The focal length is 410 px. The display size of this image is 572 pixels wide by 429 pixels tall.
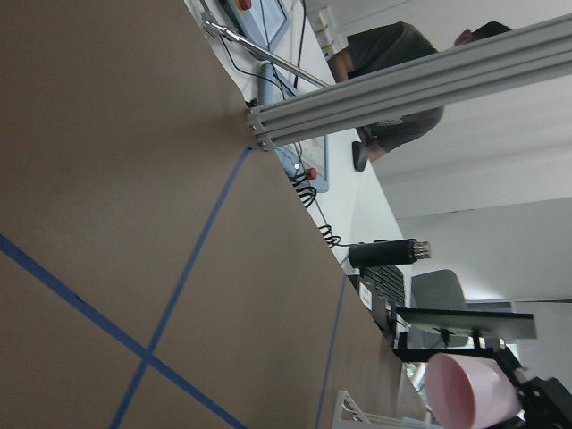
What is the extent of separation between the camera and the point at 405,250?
1.146 m

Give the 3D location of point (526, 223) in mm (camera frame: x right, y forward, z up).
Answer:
(1328, 2284, -42)

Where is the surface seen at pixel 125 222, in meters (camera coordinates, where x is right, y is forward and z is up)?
(-0.166, 0.428, -0.006)

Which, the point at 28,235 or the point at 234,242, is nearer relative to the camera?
the point at 28,235

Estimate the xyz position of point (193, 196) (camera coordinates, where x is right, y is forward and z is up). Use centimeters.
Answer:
(-11.6, 52.1, 2.5)

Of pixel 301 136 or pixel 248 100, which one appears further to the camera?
pixel 248 100

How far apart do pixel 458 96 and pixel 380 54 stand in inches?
42.20

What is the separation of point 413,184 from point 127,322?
246.6 cm

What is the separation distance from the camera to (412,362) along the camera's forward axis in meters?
1.274

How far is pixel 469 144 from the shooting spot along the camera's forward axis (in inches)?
97.15

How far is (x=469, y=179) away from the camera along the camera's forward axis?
247.8cm

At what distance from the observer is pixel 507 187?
7.592 ft

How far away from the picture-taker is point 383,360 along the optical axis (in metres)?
1.027

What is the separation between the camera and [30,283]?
339mm

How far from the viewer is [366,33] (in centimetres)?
153.8

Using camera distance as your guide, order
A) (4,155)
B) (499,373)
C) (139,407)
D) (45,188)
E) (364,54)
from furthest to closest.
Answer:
(364,54), (499,373), (139,407), (45,188), (4,155)

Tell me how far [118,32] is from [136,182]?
166 mm

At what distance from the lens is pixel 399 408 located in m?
1.079

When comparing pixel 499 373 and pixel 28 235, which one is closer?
pixel 28 235

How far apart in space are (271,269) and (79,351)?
329 millimetres

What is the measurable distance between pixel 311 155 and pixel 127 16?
1.983 ft

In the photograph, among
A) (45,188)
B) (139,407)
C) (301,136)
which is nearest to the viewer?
(45,188)

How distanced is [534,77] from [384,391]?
0.783 meters
